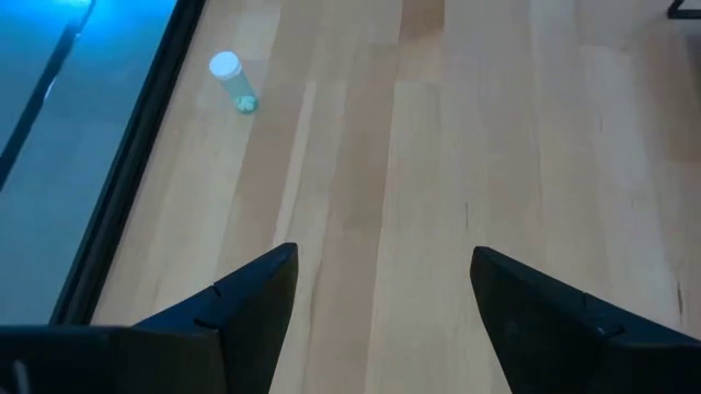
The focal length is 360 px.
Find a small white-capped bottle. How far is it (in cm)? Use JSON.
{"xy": [225, 65], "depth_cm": 31.7}
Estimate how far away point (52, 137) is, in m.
1.441
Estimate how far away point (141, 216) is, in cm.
33.8
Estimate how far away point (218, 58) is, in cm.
32.0
